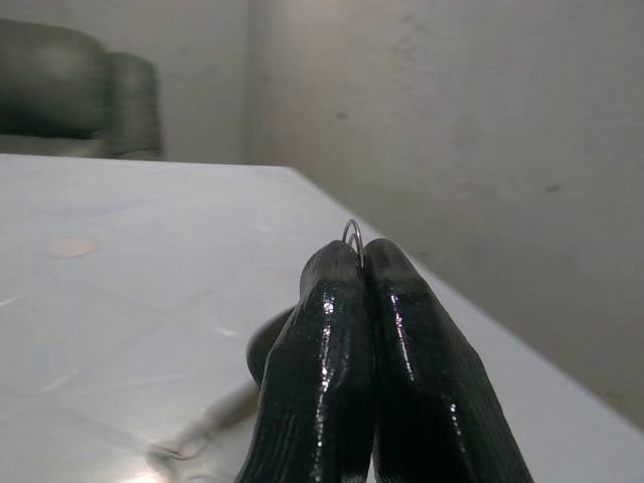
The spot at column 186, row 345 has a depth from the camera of 11.6 inches.
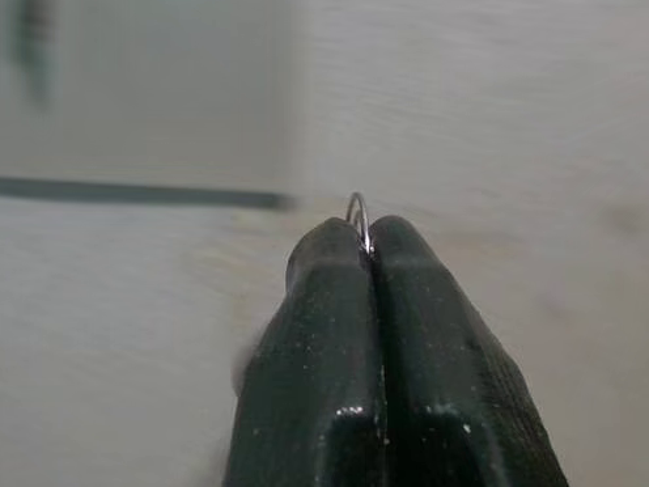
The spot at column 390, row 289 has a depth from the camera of 2.9 inches.
